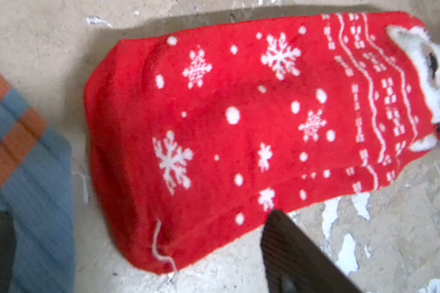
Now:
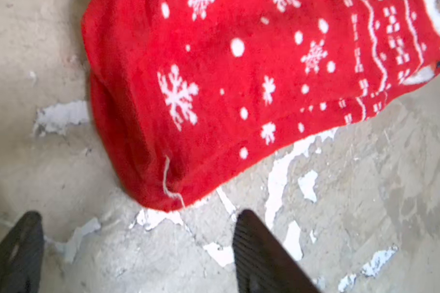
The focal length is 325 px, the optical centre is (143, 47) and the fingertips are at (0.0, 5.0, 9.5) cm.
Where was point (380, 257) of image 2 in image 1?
[437, 285]
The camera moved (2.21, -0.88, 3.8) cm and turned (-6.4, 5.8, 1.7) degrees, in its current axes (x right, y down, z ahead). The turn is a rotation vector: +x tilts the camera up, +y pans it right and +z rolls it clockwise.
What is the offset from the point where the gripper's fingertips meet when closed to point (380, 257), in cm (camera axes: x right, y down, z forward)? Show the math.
Match in image 1: (437, 285)
Lens distortion: small
With the camera's turn undone = (437, 285) rotated by (6.4, -5.8, -1.7) degrees = (371, 211)
Shift in y = 211 - 257 = -46 px
Pixels from centre = 211 - 47 = 164 px
Depth = (focal length · move down - pixels from centre · move ahead) / shift = (325 · (-0.88) - 164 · 3.8) / (-46) = (-286 - 623.2) / (-46) = -909.2 / (-46) = 19.8 cm
Right of the camera ≈ 14.5 cm
Down from the camera ≈ 12.0 cm
From the fingertips = (right, down, depth) - fingertips = (14.5, 12.0, 19.8) - (0.0, 5.0, 9.5) = (14.5, 7.0, 10.3) cm
Between the fingers? no
